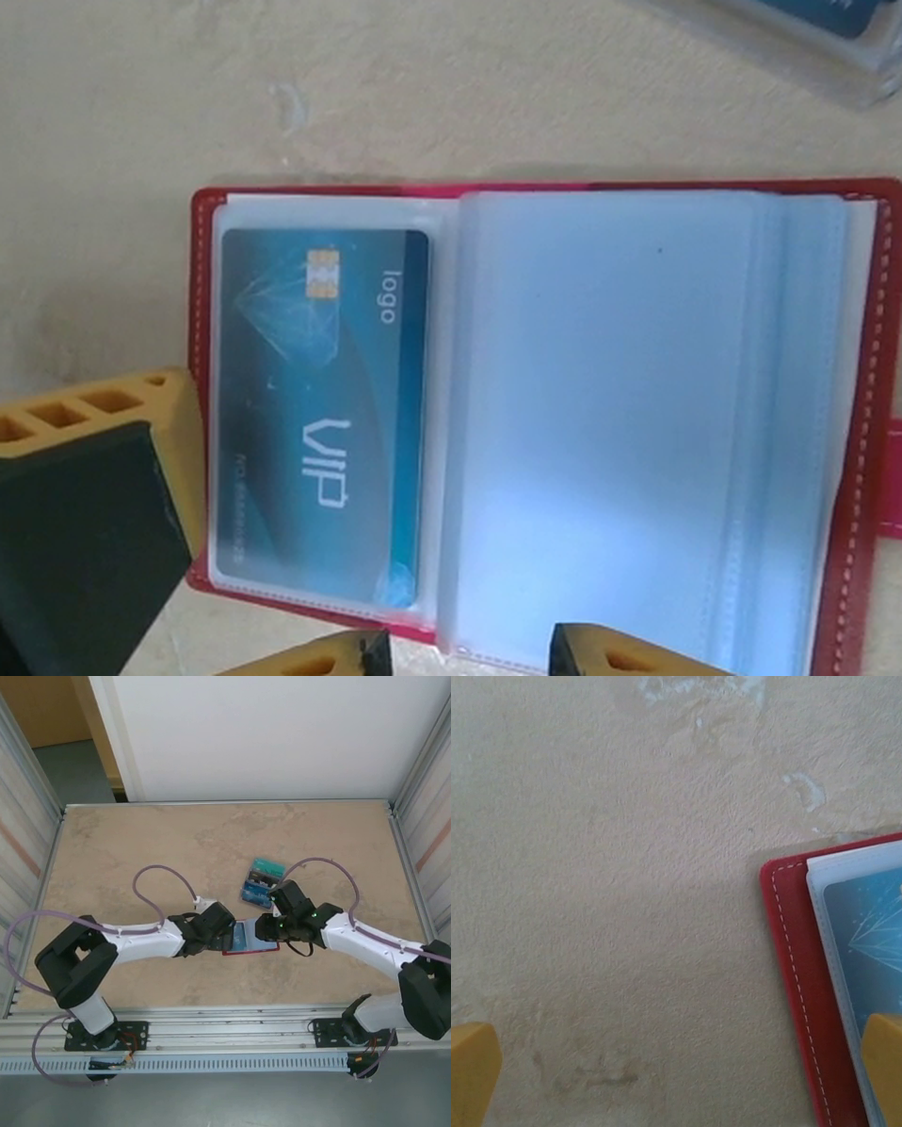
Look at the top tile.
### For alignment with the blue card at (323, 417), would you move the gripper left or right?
Left.

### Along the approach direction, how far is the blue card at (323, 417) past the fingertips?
3.3 in in the pointing direction.

